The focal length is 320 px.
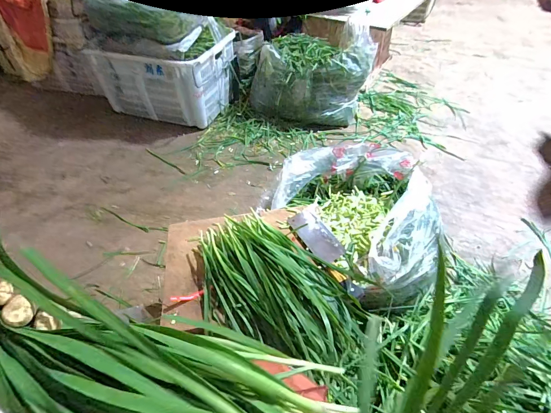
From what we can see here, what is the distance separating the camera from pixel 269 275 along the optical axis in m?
0.683

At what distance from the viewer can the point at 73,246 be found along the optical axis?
111.2 centimetres

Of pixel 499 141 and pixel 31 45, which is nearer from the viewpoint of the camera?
pixel 499 141

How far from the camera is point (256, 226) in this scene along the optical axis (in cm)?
80.0

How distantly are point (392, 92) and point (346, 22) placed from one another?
54.2 cm

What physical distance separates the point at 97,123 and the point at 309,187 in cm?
128.0

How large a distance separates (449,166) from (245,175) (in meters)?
0.894

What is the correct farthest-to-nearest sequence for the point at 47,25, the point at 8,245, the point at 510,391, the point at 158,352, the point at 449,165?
the point at 47,25, the point at 449,165, the point at 8,245, the point at 510,391, the point at 158,352

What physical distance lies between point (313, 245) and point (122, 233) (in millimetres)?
762

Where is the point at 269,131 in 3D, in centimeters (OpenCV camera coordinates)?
(-3.2, -37.2, 158.3)

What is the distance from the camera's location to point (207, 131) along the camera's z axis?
161.5cm

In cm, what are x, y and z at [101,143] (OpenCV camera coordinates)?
(-83.3, -30.5, 153.7)

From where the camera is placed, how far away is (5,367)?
8.46 inches

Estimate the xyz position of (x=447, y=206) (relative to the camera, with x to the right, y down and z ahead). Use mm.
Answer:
(649, 1, 1206)

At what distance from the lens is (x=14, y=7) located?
5.002ft

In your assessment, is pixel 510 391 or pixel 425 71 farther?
pixel 425 71

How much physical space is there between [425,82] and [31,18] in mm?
2082

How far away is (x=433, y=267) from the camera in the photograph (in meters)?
0.812

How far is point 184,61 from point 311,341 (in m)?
1.259

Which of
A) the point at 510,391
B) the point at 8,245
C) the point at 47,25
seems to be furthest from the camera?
the point at 47,25

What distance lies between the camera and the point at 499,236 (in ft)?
3.602

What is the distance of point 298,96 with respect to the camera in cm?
150.4

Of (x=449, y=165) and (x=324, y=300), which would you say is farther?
(x=449, y=165)
